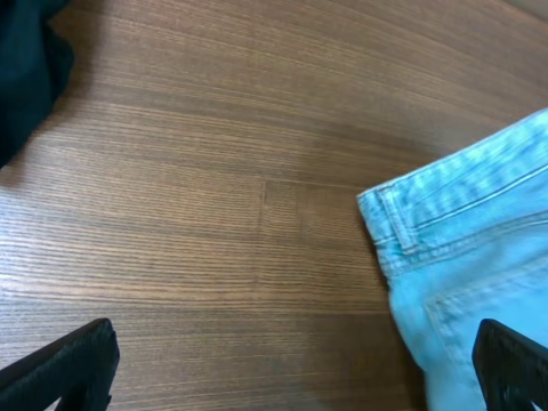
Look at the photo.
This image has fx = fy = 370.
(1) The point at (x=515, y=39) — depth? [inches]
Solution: Approx. 17.3 inches.
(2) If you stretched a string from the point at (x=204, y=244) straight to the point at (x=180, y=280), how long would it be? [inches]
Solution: Approx. 1.2 inches.
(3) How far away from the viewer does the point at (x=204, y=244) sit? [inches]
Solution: Approx. 10.8 inches.
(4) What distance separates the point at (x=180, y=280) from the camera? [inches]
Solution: Approx. 10.5 inches.
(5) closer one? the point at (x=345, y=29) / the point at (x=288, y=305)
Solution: The point at (x=288, y=305).
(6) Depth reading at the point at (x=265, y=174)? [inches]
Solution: Approx. 11.8 inches.
